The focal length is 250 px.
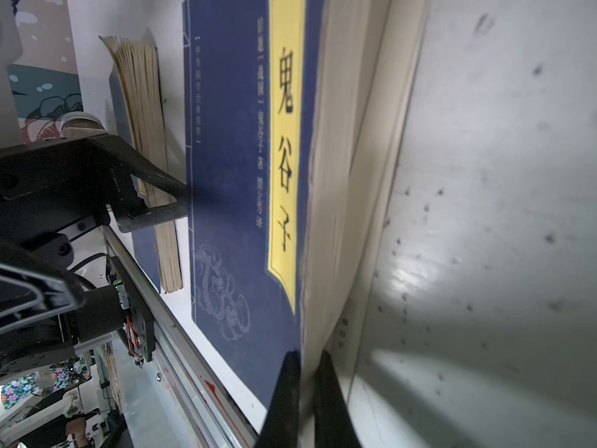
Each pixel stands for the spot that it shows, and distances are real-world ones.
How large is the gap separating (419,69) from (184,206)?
6.18 inches

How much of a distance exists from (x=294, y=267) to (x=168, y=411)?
34.8cm

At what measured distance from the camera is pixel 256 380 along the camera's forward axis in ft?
0.450

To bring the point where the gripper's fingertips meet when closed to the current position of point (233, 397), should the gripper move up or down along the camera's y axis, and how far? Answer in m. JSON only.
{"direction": "down", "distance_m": 0.072}

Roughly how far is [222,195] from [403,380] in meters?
0.112

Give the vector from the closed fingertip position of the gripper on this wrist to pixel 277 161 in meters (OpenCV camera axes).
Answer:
(-0.010, -0.071, 0.001)

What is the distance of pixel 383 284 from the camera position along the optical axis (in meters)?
0.084

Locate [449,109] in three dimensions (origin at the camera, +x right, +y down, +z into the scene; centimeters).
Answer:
(3.8, -2.7, 6.2)

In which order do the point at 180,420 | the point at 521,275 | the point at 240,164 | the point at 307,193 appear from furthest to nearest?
the point at 180,420 → the point at 240,164 → the point at 307,193 → the point at 521,275

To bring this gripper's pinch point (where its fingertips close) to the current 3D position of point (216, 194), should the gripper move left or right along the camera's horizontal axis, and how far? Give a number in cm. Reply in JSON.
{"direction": "left", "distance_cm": 4.7}

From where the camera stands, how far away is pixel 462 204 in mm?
63

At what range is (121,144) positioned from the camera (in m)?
0.176

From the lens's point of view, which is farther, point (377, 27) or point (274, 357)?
point (274, 357)

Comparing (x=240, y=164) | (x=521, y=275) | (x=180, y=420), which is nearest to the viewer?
(x=521, y=275)

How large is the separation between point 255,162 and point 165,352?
0.950 ft

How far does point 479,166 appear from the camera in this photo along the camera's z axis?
2.34 inches

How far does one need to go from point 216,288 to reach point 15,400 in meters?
1.308

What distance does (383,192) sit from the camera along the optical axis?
0.078 meters

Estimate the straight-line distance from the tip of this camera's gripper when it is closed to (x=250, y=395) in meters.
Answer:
0.100

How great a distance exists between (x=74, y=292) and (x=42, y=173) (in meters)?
0.094

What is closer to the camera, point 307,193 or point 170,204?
point 307,193

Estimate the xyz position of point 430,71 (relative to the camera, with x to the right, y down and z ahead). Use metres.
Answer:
(0.034, -0.037, 0.063)

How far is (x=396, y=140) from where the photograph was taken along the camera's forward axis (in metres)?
0.072

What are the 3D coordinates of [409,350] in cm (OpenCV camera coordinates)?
(3.6, 3.8, 8.1)

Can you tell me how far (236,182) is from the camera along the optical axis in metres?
0.124

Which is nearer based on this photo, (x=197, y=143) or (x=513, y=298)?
(x=513, y=298)

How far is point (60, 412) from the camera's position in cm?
98.8
